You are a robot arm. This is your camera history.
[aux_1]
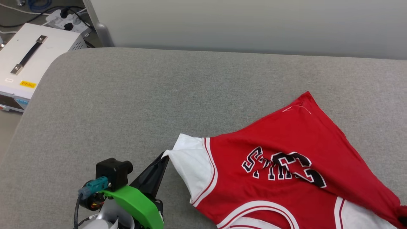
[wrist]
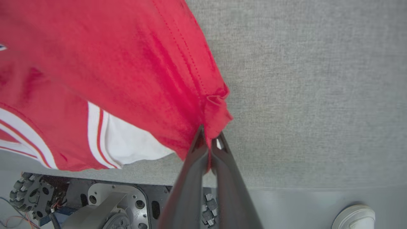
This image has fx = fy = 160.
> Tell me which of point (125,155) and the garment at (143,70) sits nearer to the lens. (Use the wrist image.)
The garment at (143,70) sits closer.
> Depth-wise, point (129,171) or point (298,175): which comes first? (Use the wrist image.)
The nearer one is point (298,175).
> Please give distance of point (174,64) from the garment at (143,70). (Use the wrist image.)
Straight line: 2.4 cm.
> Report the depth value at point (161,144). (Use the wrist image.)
Looks like 12.7 cm.
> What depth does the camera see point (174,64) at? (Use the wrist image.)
Somewhere near 10.5 cm.
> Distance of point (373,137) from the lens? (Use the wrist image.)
11.3 cm from the camera.
